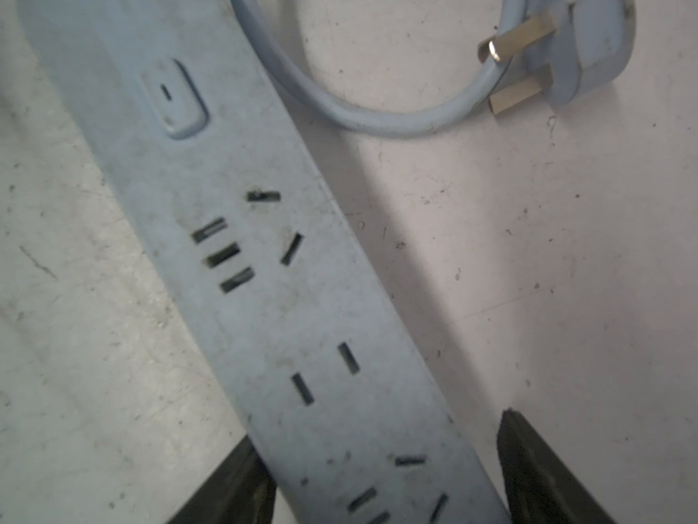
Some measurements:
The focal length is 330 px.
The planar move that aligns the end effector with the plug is 5cm to the right and 10cm up.
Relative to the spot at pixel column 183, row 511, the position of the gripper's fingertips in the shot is higher.
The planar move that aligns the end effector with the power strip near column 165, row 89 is 5cm to the left and 8cm up.
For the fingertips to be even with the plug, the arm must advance 4cm.
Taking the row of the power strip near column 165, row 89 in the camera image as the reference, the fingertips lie below it.
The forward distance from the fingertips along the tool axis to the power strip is 2cm.
